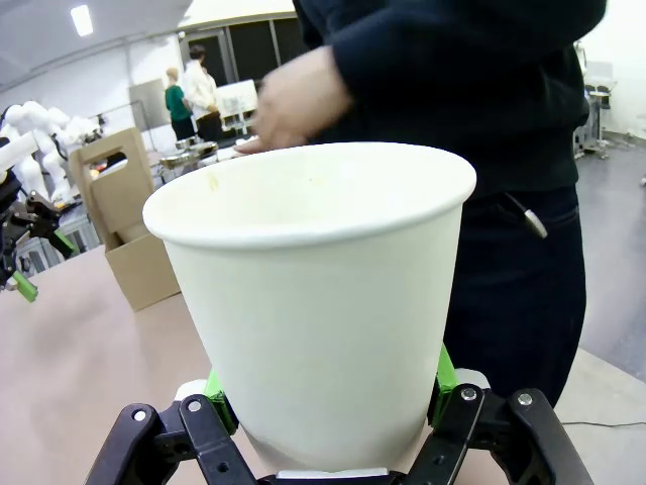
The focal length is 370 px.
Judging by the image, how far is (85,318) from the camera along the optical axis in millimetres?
446

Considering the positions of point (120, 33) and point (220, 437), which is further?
point (120, 33)

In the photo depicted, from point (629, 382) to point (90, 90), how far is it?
20.731 ft

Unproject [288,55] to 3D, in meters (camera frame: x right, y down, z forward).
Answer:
(-0.583, -3.270, 5.554)

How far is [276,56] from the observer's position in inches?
215.56

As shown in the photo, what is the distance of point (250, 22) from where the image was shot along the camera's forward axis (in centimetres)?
509.1

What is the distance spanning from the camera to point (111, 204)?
1.513 feet

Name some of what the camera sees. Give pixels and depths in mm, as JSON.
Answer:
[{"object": "cup", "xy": [313, 293], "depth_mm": 66}]

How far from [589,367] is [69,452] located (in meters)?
1.444

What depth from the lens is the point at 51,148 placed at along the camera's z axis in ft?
6.497

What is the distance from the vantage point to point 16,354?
38.4 cm

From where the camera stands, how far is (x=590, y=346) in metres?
1.227

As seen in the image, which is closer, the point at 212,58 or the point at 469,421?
the point at 469,421

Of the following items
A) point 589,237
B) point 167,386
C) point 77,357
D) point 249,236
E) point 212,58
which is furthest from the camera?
point 212,58

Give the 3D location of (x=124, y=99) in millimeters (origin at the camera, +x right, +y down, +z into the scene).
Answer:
(-2973, -2276, 4658)

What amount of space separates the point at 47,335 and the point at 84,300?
0.307 feet

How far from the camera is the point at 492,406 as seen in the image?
9.2 cm

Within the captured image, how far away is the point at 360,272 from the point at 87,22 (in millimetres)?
4751
